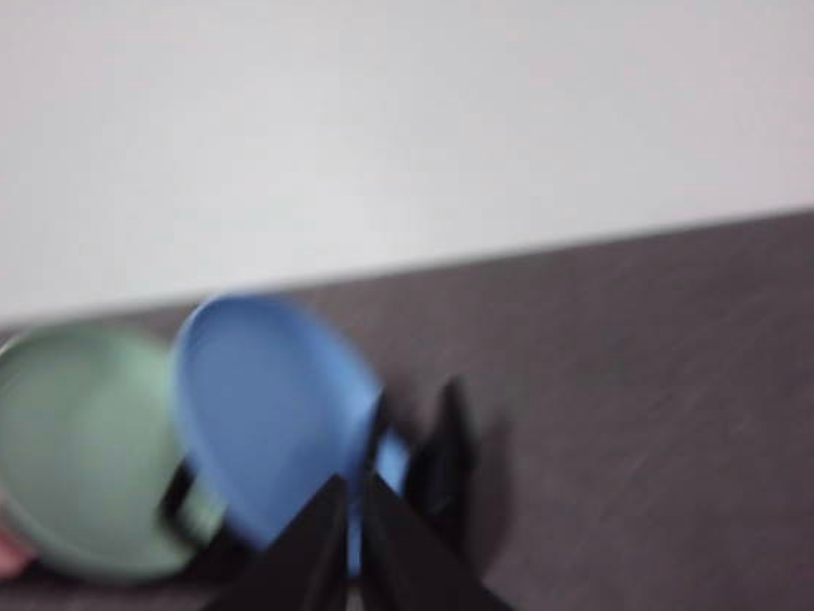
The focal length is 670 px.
Q1. Is the blue plate seen at <273, 413> positioned to the left or right of the gripper in this frame?
A1. left

Q2. How far ahead along the tool axis is the blue plate seen at <273, 413> from the TCP?
A2. 28.8 cm

